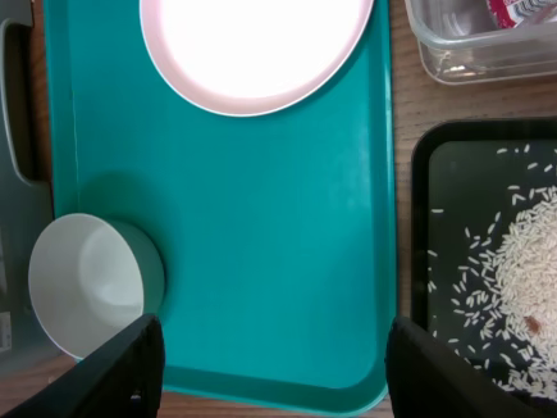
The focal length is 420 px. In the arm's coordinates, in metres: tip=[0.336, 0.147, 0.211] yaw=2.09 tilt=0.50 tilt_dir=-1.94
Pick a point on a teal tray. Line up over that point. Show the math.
Teal tray: pixel (258, 198)
Spot straight below the gripper: (371, 220)
Error right in the image ≈ -0.088 m
Error up in the image ≈ 0.013 m
Image right, in the arm's axes = (cos(yaw), sin(yaw)) = (cos(2.09), sin(2.09)) = (-0.496, 0.868)
Image up, in the arm's axes = (-sin(yaw), cos(yaw)) = (-0.868, -0.496)
Move = error right * image right + error up * image up = -0.088 * (-0.496, 0.868) + 0.013 * (-0.868, -0.496) = (0.032, -0.083) m
Target = tip + move = (0.336, 0.147) + (0.032, -0.083) = (0.368, 0.064) m
Distance to move = sqrt(0.032^2 + (-0.083)^2) = 0.089 m
Lined up to begin with (within 0.02 m)? 0.089 >= 0.02, so no
